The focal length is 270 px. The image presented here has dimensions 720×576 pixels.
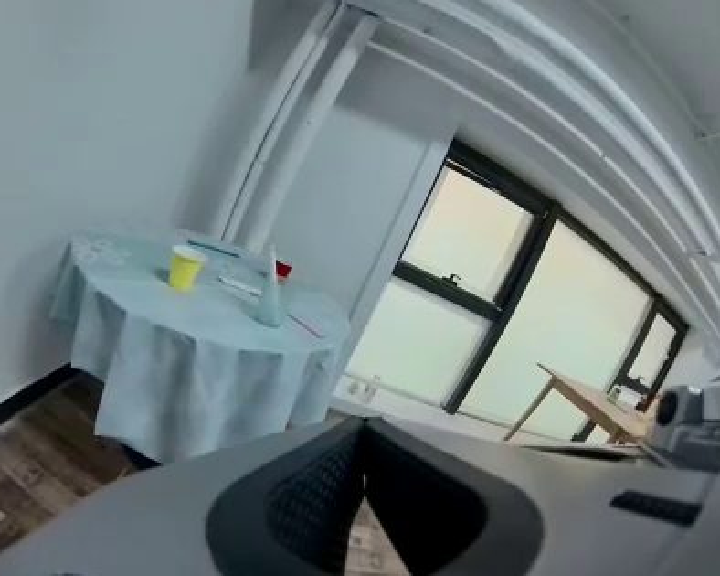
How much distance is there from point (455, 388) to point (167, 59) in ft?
7.91

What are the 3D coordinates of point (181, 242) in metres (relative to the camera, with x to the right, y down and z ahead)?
(-0.574, -0.148, 0.793)

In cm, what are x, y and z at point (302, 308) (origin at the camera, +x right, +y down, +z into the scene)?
(-16.1, 5.7, 76.2)

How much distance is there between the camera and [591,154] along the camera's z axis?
1268 mm

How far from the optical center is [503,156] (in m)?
1.46

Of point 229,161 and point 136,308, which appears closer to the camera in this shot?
point 136,308

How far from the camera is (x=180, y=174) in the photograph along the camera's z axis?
3.575 feet

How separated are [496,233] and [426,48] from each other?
3.969 feet

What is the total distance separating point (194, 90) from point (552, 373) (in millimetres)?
2446

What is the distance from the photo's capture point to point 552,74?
90.0 centimetres

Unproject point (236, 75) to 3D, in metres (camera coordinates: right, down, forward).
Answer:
(-0.601, -1.043, 1.087)

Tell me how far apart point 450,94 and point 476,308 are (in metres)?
1.32

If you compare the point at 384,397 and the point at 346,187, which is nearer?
the point at 346,187

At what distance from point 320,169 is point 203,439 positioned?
122.0 centimetres

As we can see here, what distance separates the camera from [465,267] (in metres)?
1.80

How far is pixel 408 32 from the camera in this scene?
41.46 inches

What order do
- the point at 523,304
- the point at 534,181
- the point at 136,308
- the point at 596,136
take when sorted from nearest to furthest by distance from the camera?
the point at 136,308, the point at 596,136, the point at 534,181, the point at 523,304

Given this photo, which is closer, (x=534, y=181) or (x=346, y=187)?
(x=346, y=187)

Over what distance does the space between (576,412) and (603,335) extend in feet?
2.61

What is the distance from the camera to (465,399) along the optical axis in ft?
6.42

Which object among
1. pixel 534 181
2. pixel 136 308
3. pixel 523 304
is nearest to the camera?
pixel 136 308

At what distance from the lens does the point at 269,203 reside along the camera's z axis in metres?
1.11

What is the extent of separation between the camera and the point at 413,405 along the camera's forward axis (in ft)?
6.03
